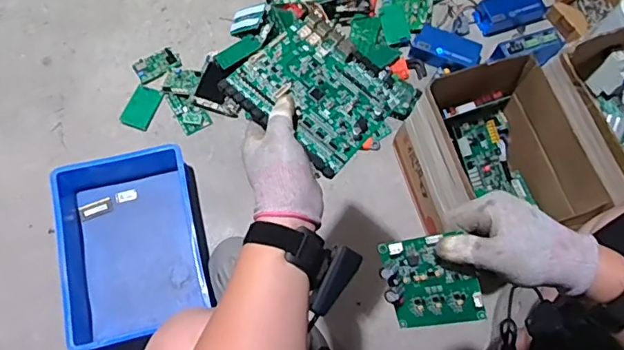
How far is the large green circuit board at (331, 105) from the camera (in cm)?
56.1
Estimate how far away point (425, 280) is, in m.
0.439
